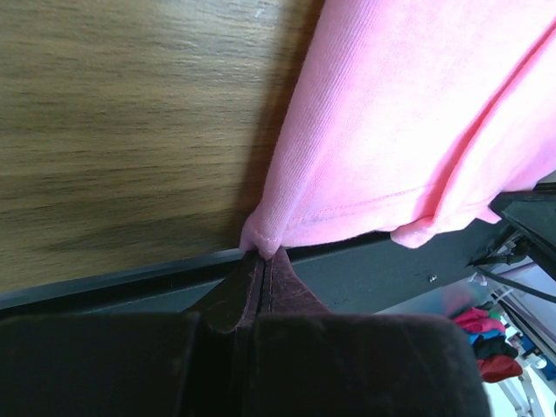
Prompt: Does the surface at (379, 241) lie farther from the camera than the surface at (406, 124)?
Response: Yes

Prompt: Which lies at a shorter distance from the camera: the surface at (270, 112) or the surface at (208, 19)?
Response: surface at (208, 19)

Prompt: Distance of the surface at (10, 176) relative to the surface at (208, 19) in cm? Number only.
Response: 5.4

